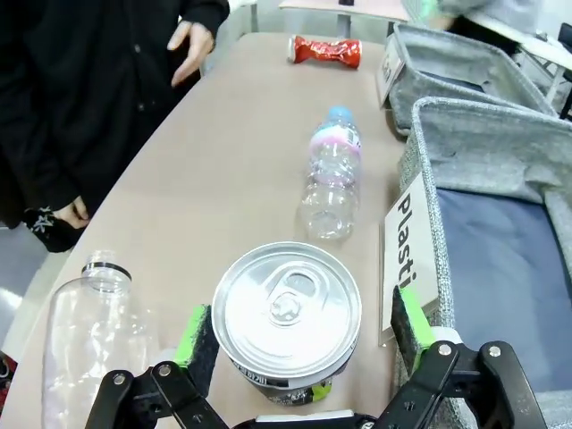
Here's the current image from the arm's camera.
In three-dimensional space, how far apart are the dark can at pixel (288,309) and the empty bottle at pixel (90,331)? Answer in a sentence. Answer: The distance from the dark can at pixel (288,309) to the empty bottle at pixel (90,331) is 15.9 cm.
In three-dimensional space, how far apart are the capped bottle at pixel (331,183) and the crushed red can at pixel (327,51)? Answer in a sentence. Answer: The distance from the capped bottle at pixel (331,183) to the crushed red can at pixel (327,51) is 34.4 cm.
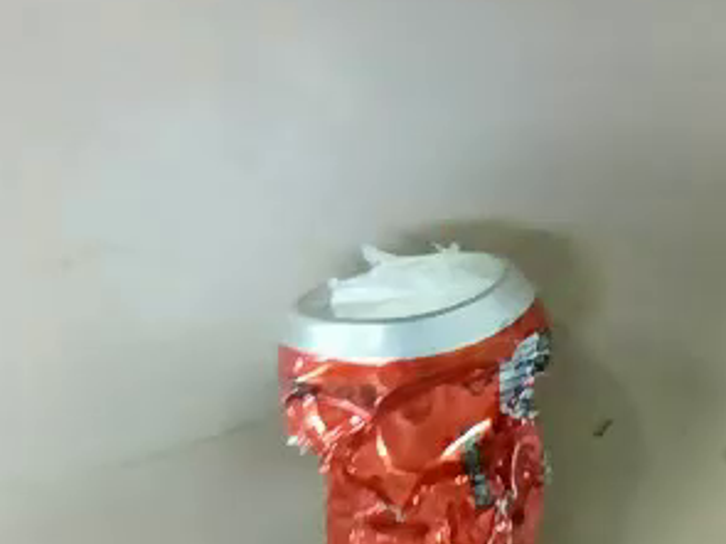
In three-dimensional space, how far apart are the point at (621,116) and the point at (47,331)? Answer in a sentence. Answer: The distance from the point at (621,116) to the point at (47,331) is 15.4 cm.
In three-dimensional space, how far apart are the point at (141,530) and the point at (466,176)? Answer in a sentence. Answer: The distance from the point at (141,530) to the point at (466,176) is 13.0 cm.
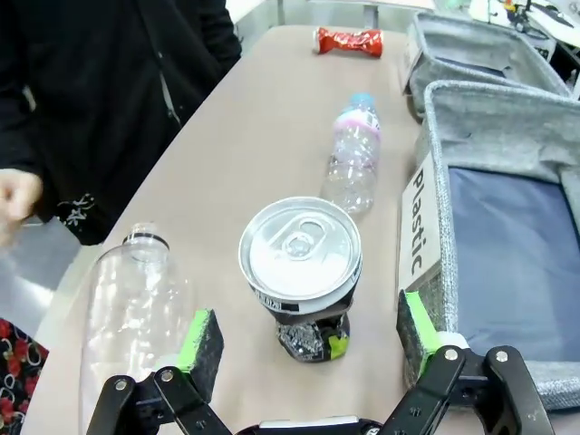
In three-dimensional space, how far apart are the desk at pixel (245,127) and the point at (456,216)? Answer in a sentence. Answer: The distance from the desk at pixel (245,127) to the point at (456,216) is 28.2 cm.
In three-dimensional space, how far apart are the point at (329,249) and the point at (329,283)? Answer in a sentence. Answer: The distance from the point at (329,249) to the point at (329,283) is 1.6 cm.
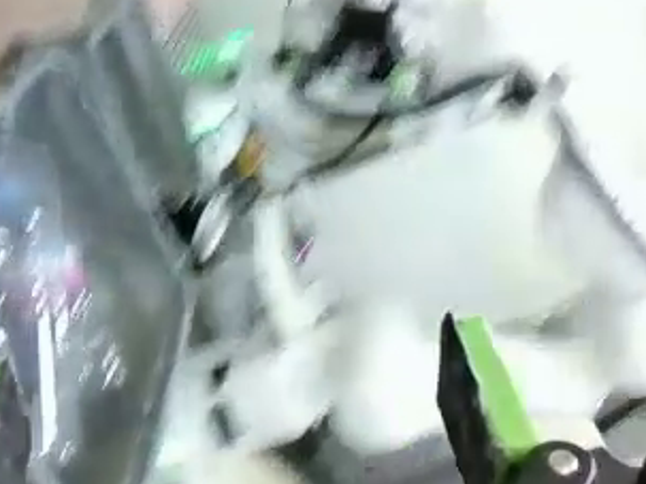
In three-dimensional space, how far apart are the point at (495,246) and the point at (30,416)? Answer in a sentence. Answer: The distance from the point at (495,246) to the point at (30,416) is 347.3 cm.
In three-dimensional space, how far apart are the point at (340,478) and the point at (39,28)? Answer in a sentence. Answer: The distance from the point at (340,478) to the point at (39,28) is 312.6 cm.
